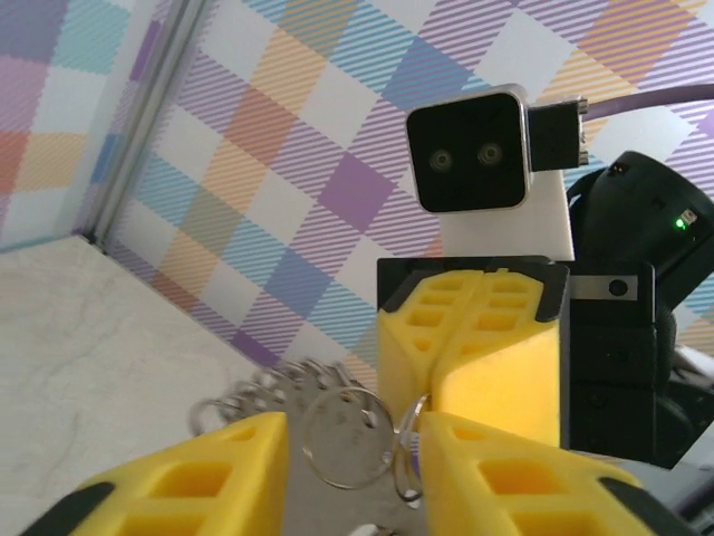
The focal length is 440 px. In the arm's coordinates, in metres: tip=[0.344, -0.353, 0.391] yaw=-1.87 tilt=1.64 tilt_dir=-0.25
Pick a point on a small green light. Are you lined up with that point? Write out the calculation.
Small green light: pixel (679, 221)
Where the gripper would land, going straight down: below the image
Gap right in the image ~ 0.121 m
Gap up in the image ~ 0.119 m
Image right, in the arm's axes = (cos(yaw), sin(yaw)) = (cos(-1.87), sin(-1.87)) = (-0.295, -0.956)
Image up, in the arm's axes = (-sin(yaw), cos(yaw)) = (0.956, -0.295)
Move = gap right * image right + gap up * image up = 0.121 * (-0.295, -0.956) + 0.119 * (0.956, -0.295) = (0.078, -0.151) m
New position = tip + move = (0.344, -0.353) + (0.078, -0.151) = (0.422, -0.504) m
Distance to move = sqrt(0.078**2 + (-0.151)**2) = 0.170 m
Lined up (within 0.02 m)? 0.170 >= 0.02, so no
